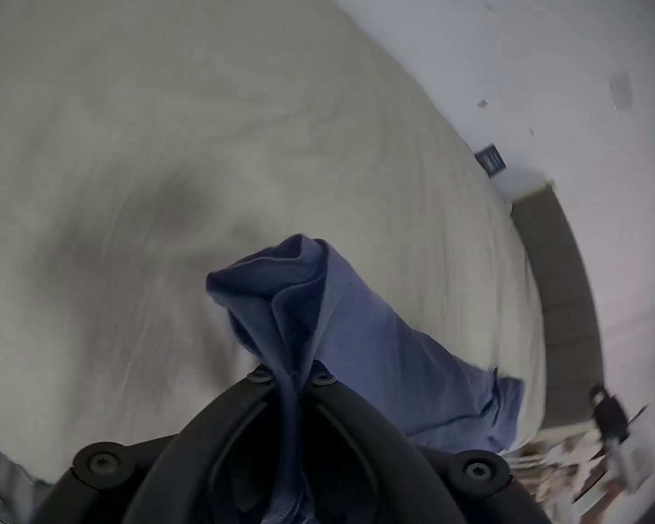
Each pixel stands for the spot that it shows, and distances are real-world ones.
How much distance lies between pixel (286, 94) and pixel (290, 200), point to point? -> approximately 13.3 cm
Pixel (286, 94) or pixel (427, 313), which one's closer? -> pixel (286, 94)
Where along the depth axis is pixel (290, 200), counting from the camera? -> approximately 20.7 cm
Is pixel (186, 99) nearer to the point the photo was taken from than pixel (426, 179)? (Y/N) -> Y
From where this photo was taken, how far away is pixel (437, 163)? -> approximately 51.7 cm
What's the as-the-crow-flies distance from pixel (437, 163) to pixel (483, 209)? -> approximately 30.6 cm
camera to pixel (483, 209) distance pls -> approximately 70.4 cm
